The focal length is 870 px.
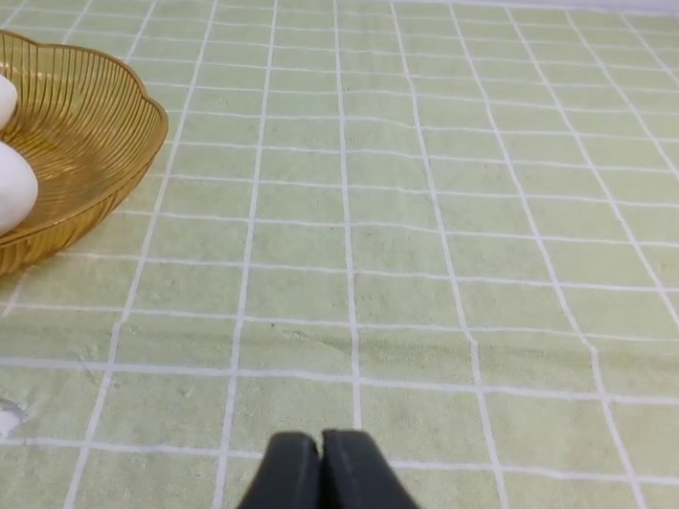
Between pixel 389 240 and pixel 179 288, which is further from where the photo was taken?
pixel 389 240

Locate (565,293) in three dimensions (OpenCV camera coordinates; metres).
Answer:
(0.103, 0.018, 0.403)

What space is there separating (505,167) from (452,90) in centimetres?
10.6

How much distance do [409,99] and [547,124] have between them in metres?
0.09

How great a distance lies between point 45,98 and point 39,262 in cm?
14.2

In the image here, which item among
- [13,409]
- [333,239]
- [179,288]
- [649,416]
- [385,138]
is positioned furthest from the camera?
[385,138]

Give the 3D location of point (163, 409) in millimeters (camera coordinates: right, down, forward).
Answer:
(-65, 57, 317)

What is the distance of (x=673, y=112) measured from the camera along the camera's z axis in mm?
584

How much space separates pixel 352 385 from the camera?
338 millimetres

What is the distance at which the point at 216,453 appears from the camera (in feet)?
0.99

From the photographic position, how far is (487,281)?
40.5cm

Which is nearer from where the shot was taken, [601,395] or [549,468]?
[549,468]

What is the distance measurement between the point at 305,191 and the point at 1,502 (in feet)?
0.77

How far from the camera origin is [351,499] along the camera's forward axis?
94 millimetres

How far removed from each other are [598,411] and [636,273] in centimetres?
10.7

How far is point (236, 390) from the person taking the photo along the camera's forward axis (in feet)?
1.08

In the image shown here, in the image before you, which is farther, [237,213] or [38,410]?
[237,213]

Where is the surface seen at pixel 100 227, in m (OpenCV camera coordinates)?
(-0.115, -0.013, 0.413)

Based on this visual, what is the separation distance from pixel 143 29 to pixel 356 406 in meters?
0.41

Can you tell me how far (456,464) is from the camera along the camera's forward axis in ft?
1.02

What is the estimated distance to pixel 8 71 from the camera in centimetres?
49.2

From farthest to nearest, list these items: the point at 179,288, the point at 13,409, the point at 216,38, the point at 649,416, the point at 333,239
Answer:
1. the point at 216,38
2. the point at 333,239
3. the point at 179,288
4. the point at 649,416
5. the point at 13,409

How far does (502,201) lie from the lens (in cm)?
46.9
